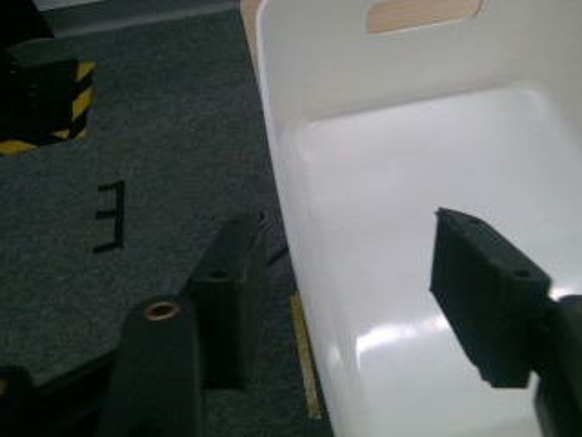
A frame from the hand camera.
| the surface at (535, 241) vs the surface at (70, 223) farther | the surface at (70, 223) |
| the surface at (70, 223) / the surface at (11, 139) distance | 36.4 cm |
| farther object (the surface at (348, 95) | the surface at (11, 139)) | the surface at (11, 139) |
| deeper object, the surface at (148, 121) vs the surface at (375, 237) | the surface at (148, 121) |
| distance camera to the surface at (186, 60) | 125.2 cm |
